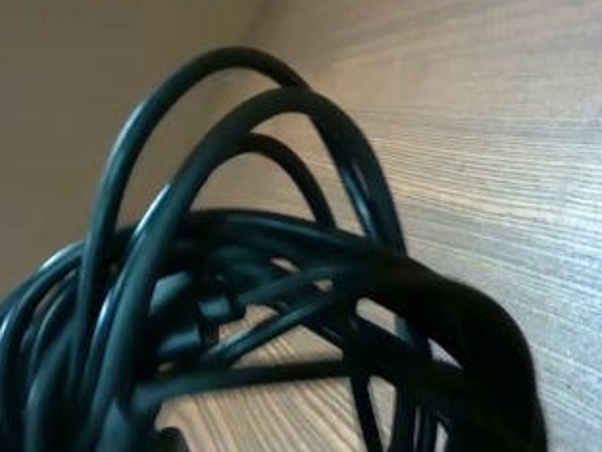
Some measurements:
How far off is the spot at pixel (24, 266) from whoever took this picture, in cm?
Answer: Its depth is about 79.2 cm.
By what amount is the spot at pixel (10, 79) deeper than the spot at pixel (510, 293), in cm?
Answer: Looks like 45.4 cm.
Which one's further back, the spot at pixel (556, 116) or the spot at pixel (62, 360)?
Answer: That's the spot at pixel (556, 116).
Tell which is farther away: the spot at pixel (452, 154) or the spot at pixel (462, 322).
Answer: The spot at pixel (452, 154) is further.
